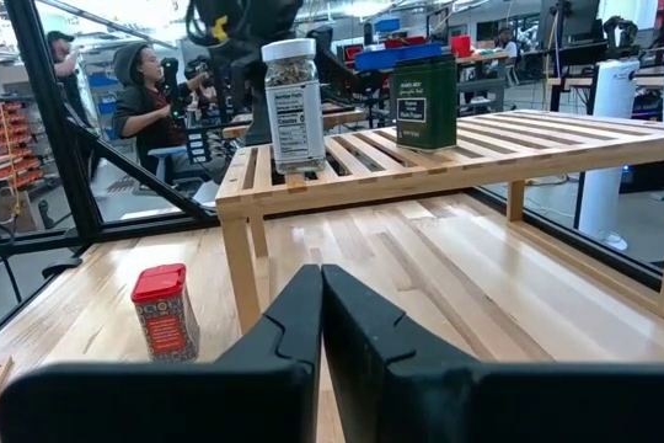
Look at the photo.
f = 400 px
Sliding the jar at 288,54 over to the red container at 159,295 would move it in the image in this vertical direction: down.
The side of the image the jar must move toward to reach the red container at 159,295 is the left.
